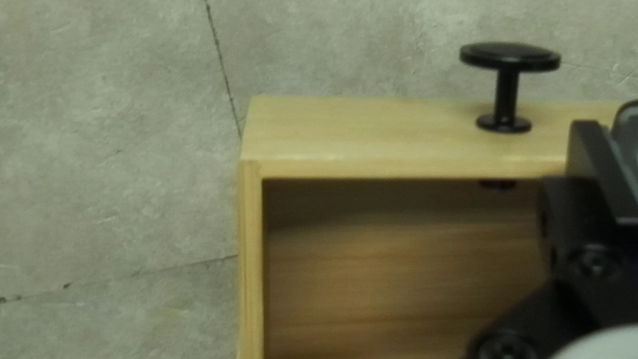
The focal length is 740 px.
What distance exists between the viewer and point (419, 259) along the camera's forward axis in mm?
273

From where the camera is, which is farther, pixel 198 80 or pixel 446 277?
pixel 198 80

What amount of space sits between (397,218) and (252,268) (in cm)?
8.0

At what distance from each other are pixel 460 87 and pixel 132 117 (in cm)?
14.8

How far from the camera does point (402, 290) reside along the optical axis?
277 millimetres

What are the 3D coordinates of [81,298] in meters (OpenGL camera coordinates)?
(-0.110, -0.056, -0.373)

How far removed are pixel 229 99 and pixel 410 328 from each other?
0.430 feet

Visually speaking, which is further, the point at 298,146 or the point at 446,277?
the point at 446,277

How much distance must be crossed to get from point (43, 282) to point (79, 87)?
0.097m

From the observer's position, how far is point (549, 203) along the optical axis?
13.6 cm

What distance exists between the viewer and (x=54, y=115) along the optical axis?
0.339m

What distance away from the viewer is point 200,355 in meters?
0.388

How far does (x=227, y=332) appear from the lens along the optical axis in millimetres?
384

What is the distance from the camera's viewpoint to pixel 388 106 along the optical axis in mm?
242

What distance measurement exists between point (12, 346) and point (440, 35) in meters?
0.252

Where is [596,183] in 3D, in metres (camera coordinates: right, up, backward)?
(0.049, -0.001, -0.127)

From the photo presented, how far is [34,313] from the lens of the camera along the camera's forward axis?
0.375m

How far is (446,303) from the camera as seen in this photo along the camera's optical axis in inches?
11.05

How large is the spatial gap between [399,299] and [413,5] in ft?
0.433

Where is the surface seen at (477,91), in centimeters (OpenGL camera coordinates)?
(7.5, 4.1, -34.1)

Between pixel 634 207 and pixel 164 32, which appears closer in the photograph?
pixel 634 207

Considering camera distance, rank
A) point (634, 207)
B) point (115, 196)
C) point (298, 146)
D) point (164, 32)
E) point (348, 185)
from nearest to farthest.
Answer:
point (634, 207), point (298, 146), point (348, 185), point (164, 32), point (115, 196)

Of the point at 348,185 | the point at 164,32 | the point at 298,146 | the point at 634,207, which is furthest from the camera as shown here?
the point at 164,32
